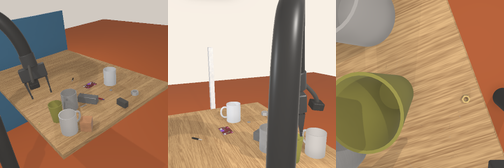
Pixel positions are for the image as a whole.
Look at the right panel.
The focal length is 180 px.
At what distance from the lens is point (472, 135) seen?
0.240 m

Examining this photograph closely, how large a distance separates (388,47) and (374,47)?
2.1 centimetres

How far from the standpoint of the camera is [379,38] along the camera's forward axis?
22.3 cm

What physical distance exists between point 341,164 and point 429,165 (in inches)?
4.66

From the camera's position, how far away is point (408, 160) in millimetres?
259

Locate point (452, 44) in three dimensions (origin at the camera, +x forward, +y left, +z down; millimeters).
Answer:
(228, -42, -51)

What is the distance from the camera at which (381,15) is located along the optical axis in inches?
7.50

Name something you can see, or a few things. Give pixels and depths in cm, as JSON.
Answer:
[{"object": "cup", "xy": [367, 110], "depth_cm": 21.2}, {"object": "nut", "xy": [467, 100], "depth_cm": 23.2}]

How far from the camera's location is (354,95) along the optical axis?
0.191m

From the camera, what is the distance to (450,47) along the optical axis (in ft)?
0.751

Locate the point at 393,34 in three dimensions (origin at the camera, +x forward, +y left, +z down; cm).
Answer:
(23.8, 3.5, -6.7)

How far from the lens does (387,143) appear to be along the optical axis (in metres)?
0.152

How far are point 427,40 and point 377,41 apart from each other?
0.211 feet

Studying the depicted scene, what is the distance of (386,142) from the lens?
15.7 cm
